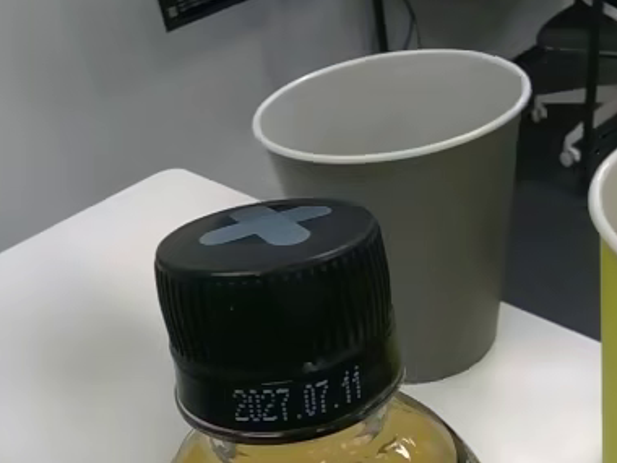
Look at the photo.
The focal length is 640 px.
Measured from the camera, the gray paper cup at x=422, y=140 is 0.592 m away.
